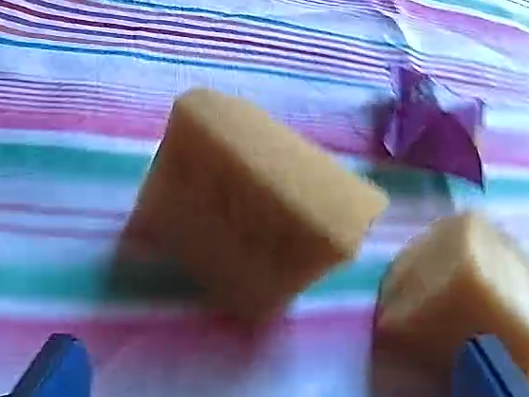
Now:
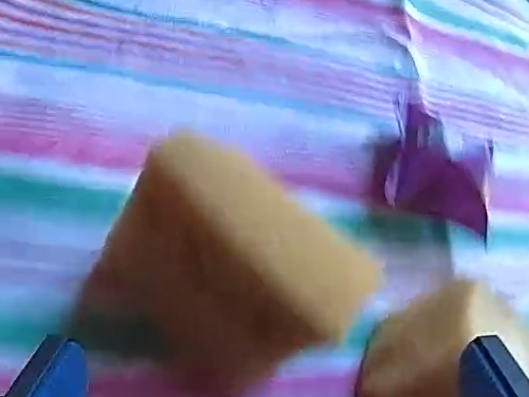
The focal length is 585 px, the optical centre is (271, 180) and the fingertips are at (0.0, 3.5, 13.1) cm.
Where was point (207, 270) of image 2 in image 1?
[234, 216]
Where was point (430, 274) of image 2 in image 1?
[434, 221]
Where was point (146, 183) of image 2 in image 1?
[174, 138]
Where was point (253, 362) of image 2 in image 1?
[276, 291]
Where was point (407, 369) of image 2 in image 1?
[417, 302]
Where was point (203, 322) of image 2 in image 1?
[230, 259]
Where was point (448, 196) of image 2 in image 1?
[443, 148]
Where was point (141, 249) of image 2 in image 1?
[171, 203]
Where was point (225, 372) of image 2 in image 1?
[253, 310]
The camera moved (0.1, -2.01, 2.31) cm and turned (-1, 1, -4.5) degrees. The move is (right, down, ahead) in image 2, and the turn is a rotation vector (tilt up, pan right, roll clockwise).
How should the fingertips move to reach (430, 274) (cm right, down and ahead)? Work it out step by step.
Same point in image 1: (434, 221)
Lens distortion: small
With the camera's turn undone = (434, 221) rotated by (1, -1, 4.5) degrees = (420, 223)
Disparity in y = 223 - 274 = -51 px
Pixels from centre = 223 - 180 = 43 px
Depth = (focal length * move down - pixels from centre * move ahead) / disparity = (585 * (-2.01) - 43 * 2.31) / (-51) = (-1175.85 - 99.33) / (-51) = -1275.18 / (-51) = 25.0 cm
Right of the camera ≈ 7.1 cm
Down from the camera ≈ 4.2 cm
Offset = (right, down, depth) - fingertips = (7.1, 4.2, 25.0) - (0.0, 3.5, 13.1) = (7.1, 0.7, 11.9) cm
Would the fingertips close on that exact spot? no
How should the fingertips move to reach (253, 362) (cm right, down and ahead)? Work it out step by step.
Same point in image 1: (276, 291)
Lens distortion: small
With the camera's turn undone = (276, 291) rotated by (1, -1, 4.5) degrees = (258, 280)
Disparity in y = 280 - 362 = -82 px
Pixels from centre = 280 - 180 = 100 px
Depth = (focal length * move down - pixels from centre * move ahead) / disparity = (585 * (-2.01) - 100 * 2.31) / (-82) = (-1175.85 - 231) / (-82) = -1406.85 / (-82) = 17.2 cm
Right of the camera ≈ -0.5 cm
Down from the camera ≈ 5.5 cm
Offset = (right, down, depth) - fingertips = (-0.5, 5.5, 17.2) - (0.0, 3.5, 13.1) = (-0.5, 2.0, 4.1) cm
Would the fingertips close on that exact spot? no
